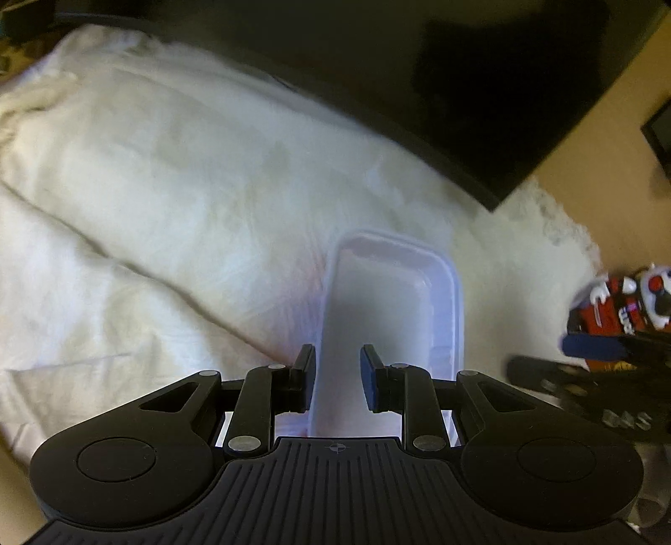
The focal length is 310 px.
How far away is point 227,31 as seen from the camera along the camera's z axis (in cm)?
21.7

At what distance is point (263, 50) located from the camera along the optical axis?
9.05 inches

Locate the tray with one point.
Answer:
[391, 310]

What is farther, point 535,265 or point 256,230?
point 535,265

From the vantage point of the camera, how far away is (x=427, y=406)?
7.5cm

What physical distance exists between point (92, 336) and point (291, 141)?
214 millimetres

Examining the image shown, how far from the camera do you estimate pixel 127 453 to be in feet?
0.16

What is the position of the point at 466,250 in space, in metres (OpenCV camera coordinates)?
(0.134, -0.026, 0.309)

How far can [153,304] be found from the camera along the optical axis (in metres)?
0.18

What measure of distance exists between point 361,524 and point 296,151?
0.840 ft

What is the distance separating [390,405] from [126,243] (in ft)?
0.65

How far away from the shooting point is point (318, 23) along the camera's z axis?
0.666 feet

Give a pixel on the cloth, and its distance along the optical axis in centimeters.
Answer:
(147, 201), 19.5 centimeters

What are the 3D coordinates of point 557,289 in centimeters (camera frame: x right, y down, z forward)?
(33.6, 2.2, 39.6)

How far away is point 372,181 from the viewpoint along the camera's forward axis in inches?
10.50

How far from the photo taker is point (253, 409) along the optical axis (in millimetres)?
73

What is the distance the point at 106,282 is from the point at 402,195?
0.827 feet

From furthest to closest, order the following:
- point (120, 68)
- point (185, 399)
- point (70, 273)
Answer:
point (120, 68) > point (70, 273) > point (185, 399)

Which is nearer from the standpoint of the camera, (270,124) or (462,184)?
(270,124)
